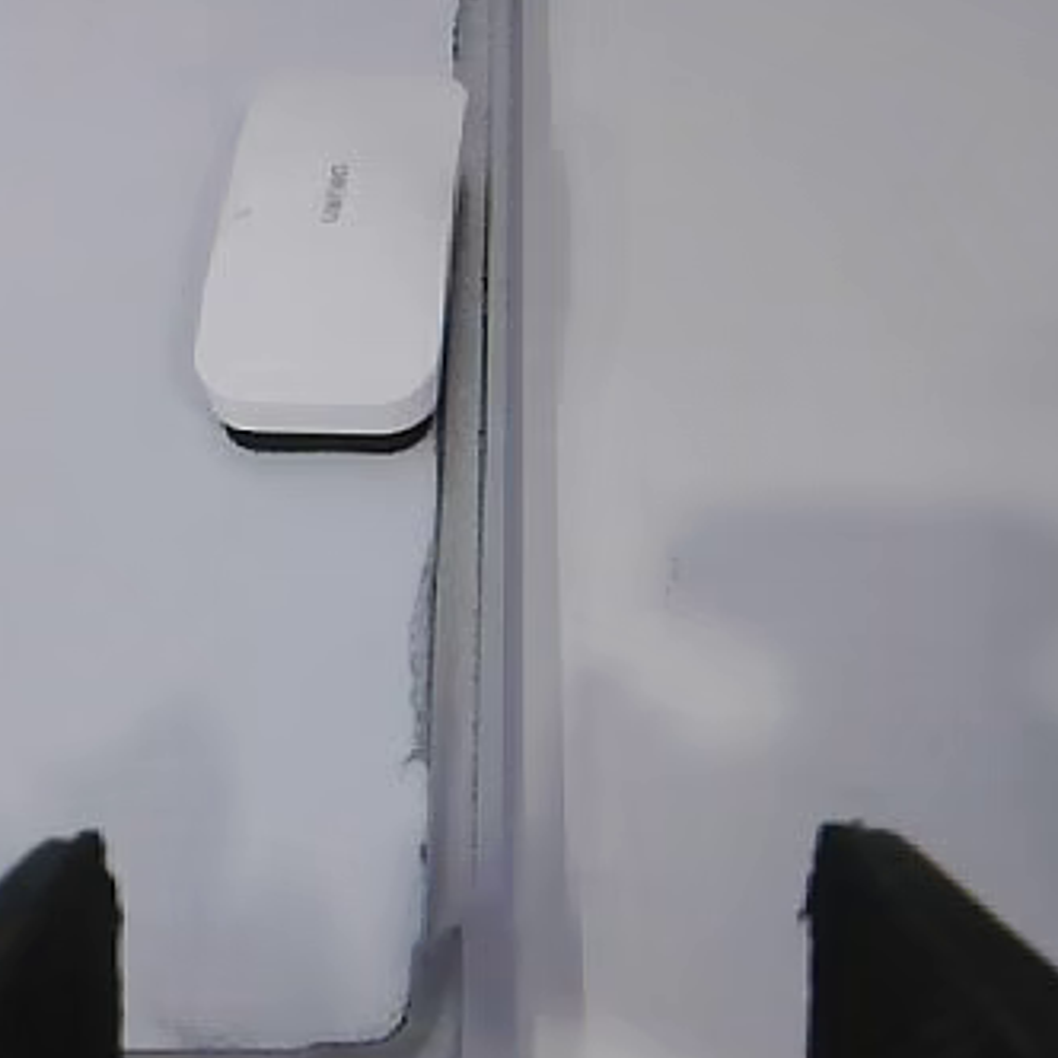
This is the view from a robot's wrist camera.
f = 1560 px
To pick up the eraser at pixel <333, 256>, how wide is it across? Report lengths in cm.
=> 6.3 centimeters
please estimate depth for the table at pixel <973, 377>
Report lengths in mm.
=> 420 millimeters
